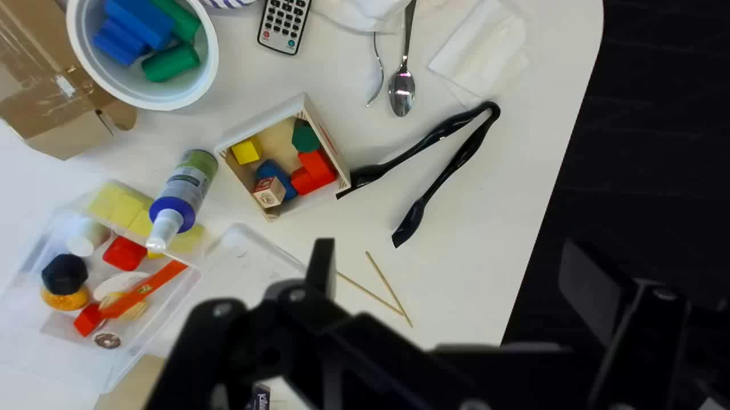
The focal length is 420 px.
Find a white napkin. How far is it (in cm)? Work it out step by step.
Location: (480, 60)
Endpoints: (458, 27), (510, 79)
Apparent span = √((510 - 458)² + (79 - 27)²) = 74 px
Physical span ≈ 10.5 cm
Depth = focal length × physical span / apparent span = 420 × 10.5 / 74 = 59.6 cm
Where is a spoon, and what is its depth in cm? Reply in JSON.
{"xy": [401, 86], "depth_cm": 55.8}
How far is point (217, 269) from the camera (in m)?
0.701
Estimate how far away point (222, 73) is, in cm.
54.7
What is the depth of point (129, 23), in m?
0.456
